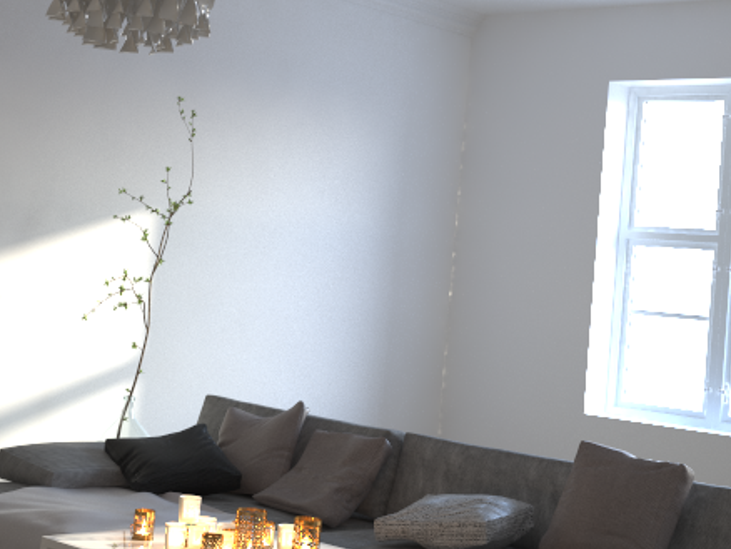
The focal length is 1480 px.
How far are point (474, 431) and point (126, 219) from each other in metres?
2.64

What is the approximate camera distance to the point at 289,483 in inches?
215

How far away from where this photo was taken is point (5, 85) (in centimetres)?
600

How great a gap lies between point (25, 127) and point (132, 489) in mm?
1619

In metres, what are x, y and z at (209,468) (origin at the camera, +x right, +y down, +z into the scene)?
(-0.56, 0.70, 5.43)

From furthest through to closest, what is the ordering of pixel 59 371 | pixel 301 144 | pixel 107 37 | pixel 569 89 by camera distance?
1. pixel 569 89
2. pixel 301 144
3. pixel 59 371
4. pixel 107 37

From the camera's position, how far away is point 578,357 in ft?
25.1

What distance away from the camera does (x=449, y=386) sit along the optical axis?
818 cm

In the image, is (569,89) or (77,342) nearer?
(77,342)

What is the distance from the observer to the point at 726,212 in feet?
24.1

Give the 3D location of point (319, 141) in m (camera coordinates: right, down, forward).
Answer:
(-0.23, -0.67, 7.38)

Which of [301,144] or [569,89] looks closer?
[301,144]

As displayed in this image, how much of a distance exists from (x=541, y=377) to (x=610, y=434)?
497 mm

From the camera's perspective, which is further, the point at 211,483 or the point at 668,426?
the point at 668,426

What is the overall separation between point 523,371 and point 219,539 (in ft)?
13.6

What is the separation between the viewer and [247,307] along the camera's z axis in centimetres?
709

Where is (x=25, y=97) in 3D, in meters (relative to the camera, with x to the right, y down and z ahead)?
(-1.40, -0.73, 6.07)

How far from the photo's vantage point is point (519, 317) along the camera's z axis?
790 centimetres

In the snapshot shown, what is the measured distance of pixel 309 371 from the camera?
24.4ft

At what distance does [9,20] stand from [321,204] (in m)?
2.01

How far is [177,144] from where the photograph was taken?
669 centimetres

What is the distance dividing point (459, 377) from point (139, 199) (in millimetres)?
2374

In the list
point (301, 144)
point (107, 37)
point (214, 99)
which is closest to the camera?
point (107, 37)
